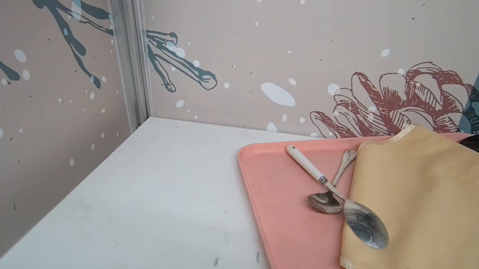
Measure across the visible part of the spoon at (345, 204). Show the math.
Physical span: about 17.8 cm
Edge pixels: (287, 146), (386, 245)
Span in the image = sqrt((386 - 287)^2 + (245 - 146)^2) = 140 px
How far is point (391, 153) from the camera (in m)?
0.361
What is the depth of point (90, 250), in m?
0.266
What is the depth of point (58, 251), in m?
0.266
